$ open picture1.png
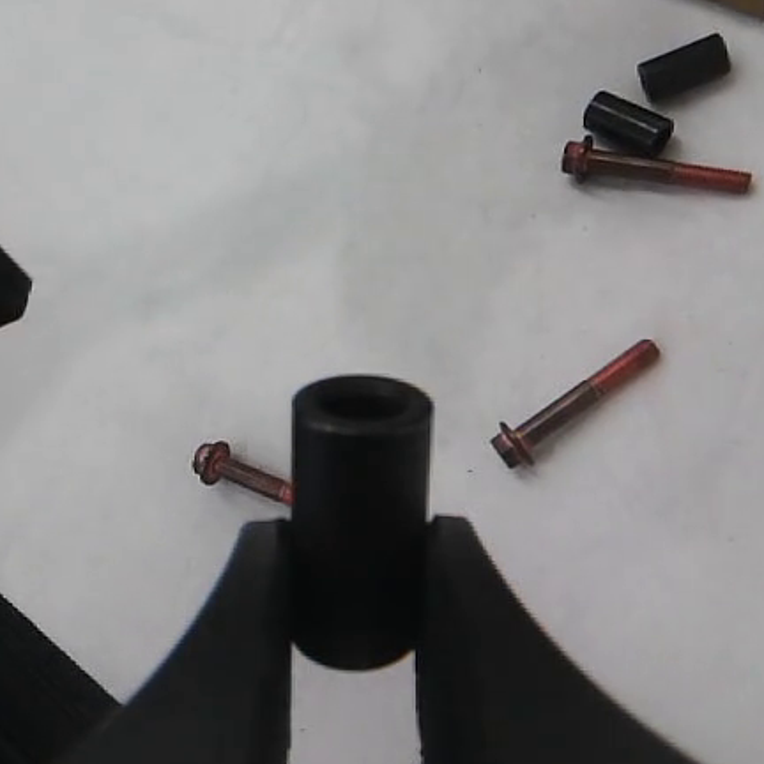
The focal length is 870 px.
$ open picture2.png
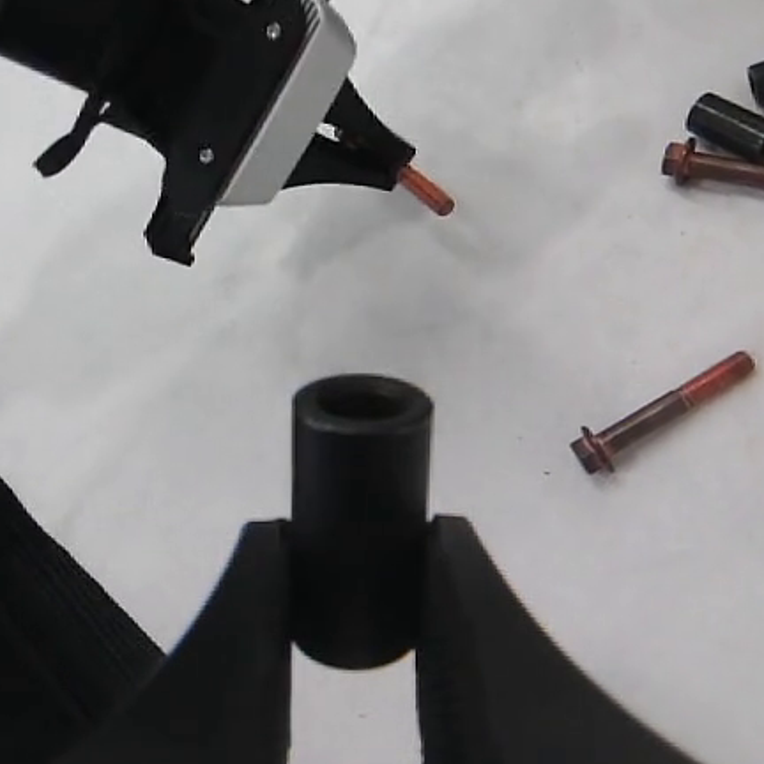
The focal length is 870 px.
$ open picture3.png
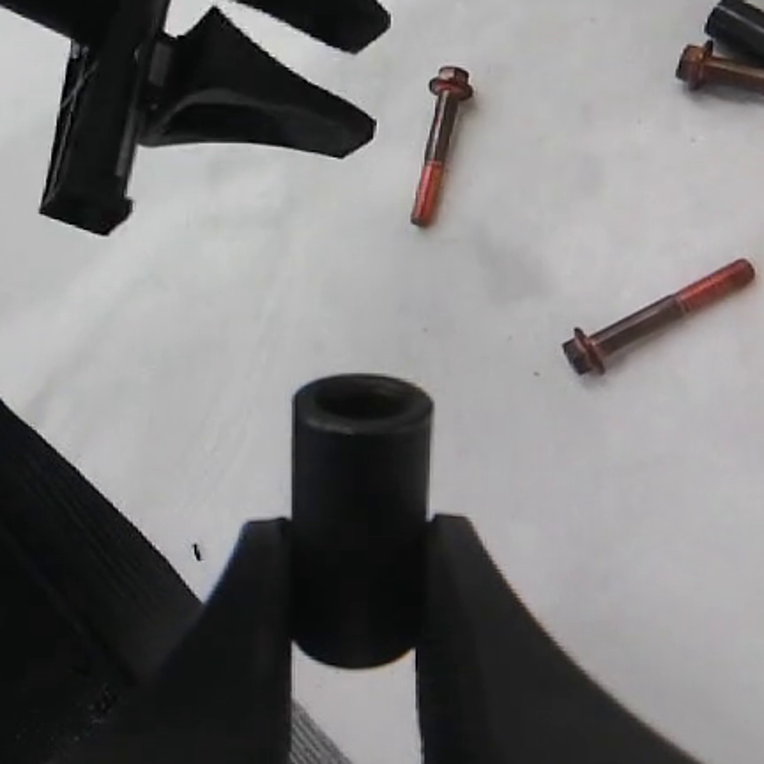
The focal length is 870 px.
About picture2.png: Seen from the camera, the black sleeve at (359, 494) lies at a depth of 4.1 inches.
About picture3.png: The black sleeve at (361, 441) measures 0.7 inches across.
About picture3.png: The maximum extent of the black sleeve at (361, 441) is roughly 1.4 inches.
